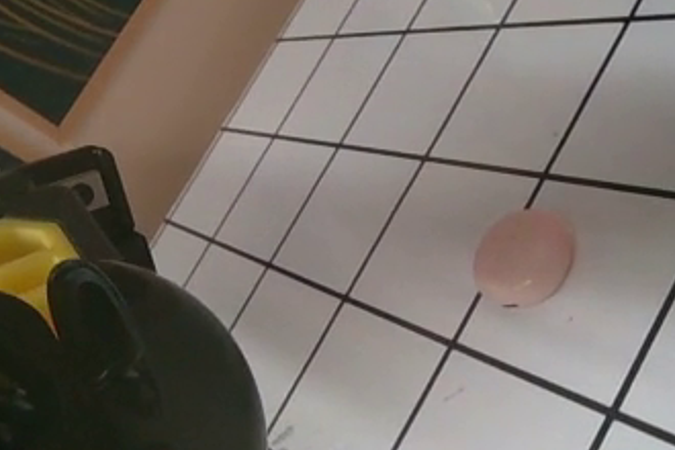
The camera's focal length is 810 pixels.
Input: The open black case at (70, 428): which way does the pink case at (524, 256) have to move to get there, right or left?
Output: left
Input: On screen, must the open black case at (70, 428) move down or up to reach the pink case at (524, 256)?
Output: up
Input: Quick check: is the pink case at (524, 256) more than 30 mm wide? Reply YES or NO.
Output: YES
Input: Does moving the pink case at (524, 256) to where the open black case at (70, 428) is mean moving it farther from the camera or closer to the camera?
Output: closer
